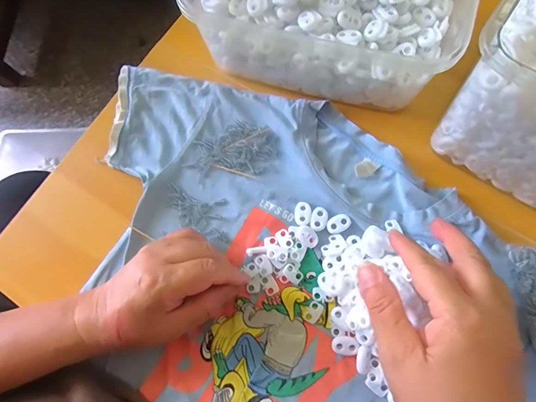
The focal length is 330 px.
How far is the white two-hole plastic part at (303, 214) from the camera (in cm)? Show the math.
Edges: (302, 201), (302, 225)
Real span ≈ 2.2 cm
Span in the image = 225 − 201 = 24 px
Depth = focal length × real span ÷ span in the image = 330 × 2.2 ÷ 24 = 30.3 cm
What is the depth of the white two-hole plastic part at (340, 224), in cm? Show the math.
Edges: (327, 224), (350, 224)
Real span ≈ 2.2 cm
Span in the image = 350 − 327 = 23 px
Depth = focal length × real span ÷ span in the image = 330 × 2.2 ÷ 23 = 31.6 cm
